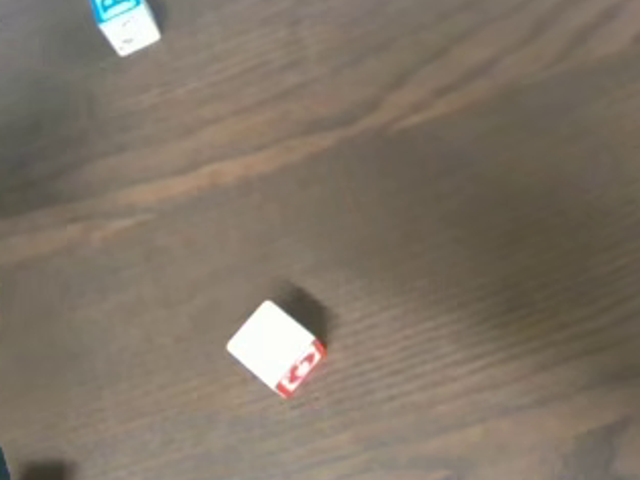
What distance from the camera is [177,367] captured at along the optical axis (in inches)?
13.21

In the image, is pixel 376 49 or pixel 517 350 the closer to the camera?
pixel 517 350

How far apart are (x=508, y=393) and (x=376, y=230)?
0.342ft

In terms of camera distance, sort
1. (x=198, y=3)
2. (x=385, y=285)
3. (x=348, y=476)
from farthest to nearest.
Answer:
(x=198, y=3) > (x=385, y=285) > (x=348, y=476)

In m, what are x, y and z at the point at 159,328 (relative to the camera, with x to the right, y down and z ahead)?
(-0.084, 0.046, 0.346)

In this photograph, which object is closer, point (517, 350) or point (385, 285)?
point (517, 350)

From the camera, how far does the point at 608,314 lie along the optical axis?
30.6 centimetres

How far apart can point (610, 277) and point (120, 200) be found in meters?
0.266

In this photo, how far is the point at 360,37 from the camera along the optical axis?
39.8cm

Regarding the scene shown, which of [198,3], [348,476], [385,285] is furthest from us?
[198,3]

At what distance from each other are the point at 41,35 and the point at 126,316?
0.223 m

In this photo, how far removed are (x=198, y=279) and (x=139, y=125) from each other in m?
0.113

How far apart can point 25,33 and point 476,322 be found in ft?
1.182

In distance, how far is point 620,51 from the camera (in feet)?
1.180

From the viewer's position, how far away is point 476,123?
35.9 centimetres

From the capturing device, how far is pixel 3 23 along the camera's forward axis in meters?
0.464

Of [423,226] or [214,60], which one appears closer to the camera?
[423,226]

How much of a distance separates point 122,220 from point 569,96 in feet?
0.843

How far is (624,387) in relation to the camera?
0.292 m

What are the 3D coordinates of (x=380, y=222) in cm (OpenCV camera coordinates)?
(3.2, -0.9, 34.6)

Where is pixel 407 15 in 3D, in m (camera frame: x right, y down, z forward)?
(0.053, -0.135, 0.398)

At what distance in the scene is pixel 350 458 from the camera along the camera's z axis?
0.991 feet

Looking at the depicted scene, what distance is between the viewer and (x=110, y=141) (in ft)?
1.320
